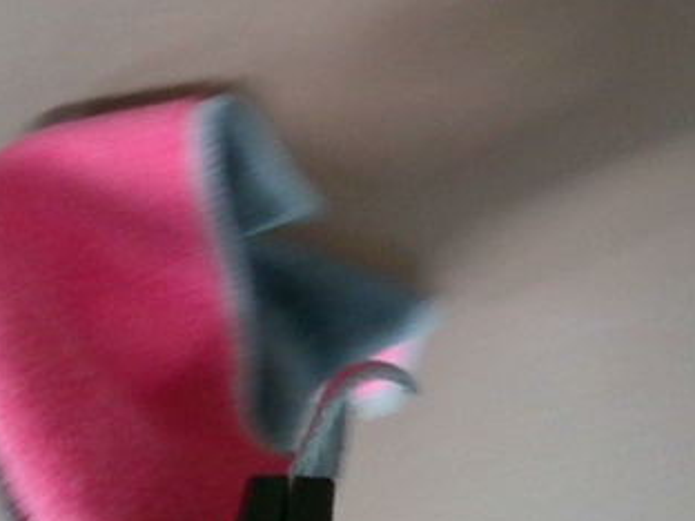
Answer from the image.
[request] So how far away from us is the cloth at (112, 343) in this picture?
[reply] 18.7 centimetres
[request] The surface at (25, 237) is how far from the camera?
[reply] 19.4 centimetres
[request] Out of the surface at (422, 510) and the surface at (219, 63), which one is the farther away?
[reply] The surface at (422, 510)
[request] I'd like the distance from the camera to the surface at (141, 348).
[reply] 19.1 centimetres
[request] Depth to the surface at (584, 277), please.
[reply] 25.7 centimetres
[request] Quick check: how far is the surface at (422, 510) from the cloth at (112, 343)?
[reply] 19.2 centimetres
